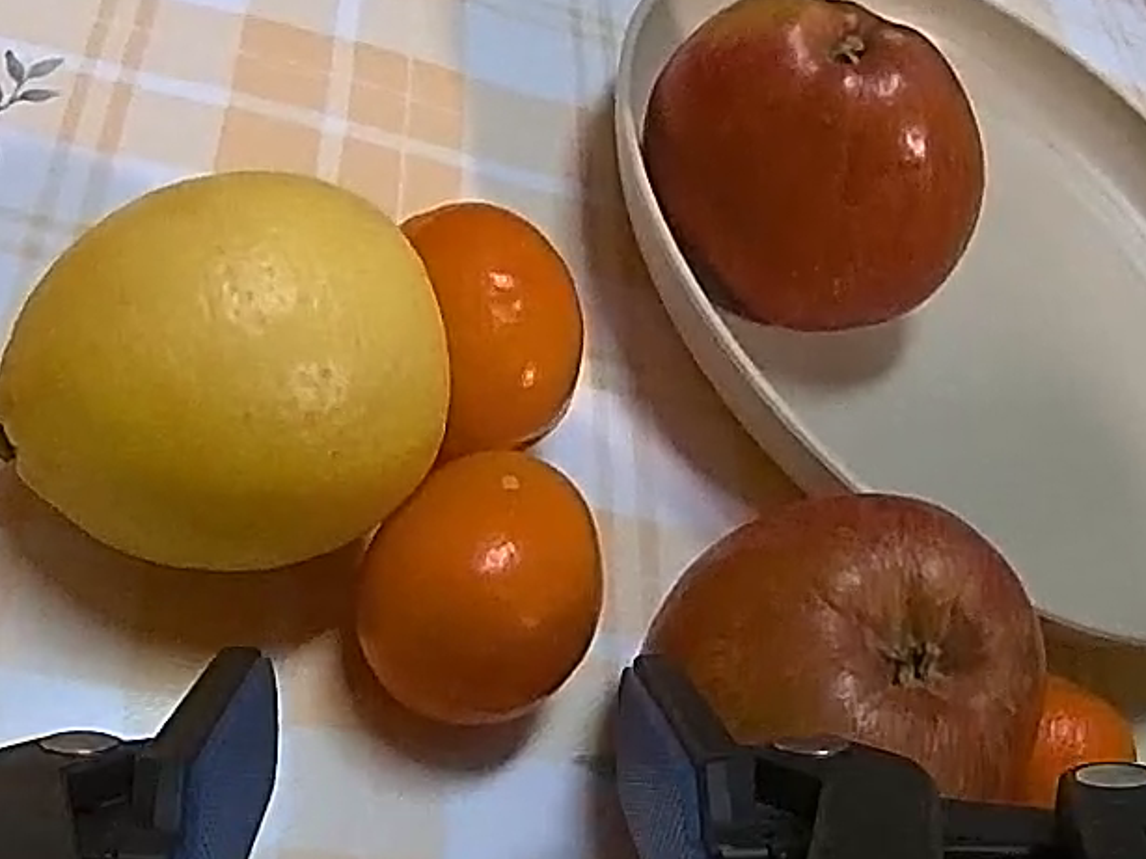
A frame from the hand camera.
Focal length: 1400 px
Do you know how wide the tangerine located at x=485, y=576 is, in centimetres? Tell me briefly. About 4.0 cm across.
Along the viewing direction, how far away is the plate, in centimetres? Tell me briefly. Its depth is about 30.7 cm.
Camera distance of the tangerine located at x=485, y=576, in centimetres? Tell me briefly. 19.0 cm from the camera.
depth of the darker apple located at x=817, y=164
Use centimetres. Tell me briefly. Depth: 24.9 cm.
